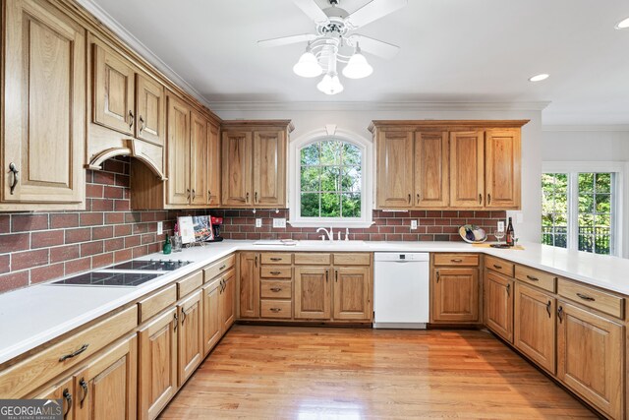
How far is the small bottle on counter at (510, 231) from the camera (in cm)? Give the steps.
Edge pixels: (510, 216), (509, 246)
True size ≈ 32.7 cm
Size in the image = √((510 − 509)² + (246 − 216)²) = 30 px
Focal length ≈ 310 px
Depth = focal length × true size ÷ size in the image = 310 × 32.7 ÷ 30 = 337.9 cm
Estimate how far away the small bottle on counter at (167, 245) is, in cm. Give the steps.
Edge pixels: (168, 234), (166, 254)
True size ≈ 18.0 cm
Size in the image = √((168 − 166)² + (254 − 234)²) = 20 px
Depth = focal length × true size ÷ size in the image = 310 × 18.0 ÷ 20 = 279.0 cm
